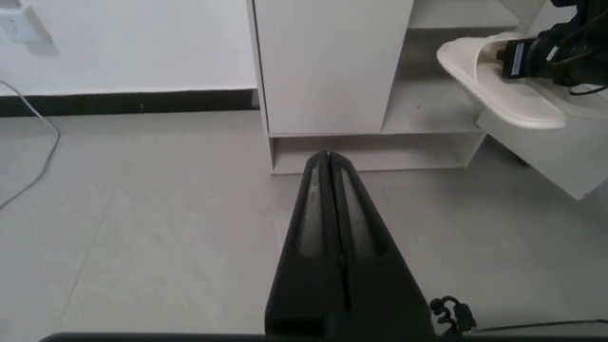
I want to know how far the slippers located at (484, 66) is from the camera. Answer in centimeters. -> 38.2 centimeters
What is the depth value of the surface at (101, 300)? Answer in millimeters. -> 547 millimeters
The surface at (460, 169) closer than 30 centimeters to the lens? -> nope
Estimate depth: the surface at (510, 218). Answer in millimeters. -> 661 millimeters
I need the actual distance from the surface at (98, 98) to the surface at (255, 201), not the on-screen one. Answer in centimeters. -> 51.2 centimeters
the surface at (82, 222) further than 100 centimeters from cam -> nope
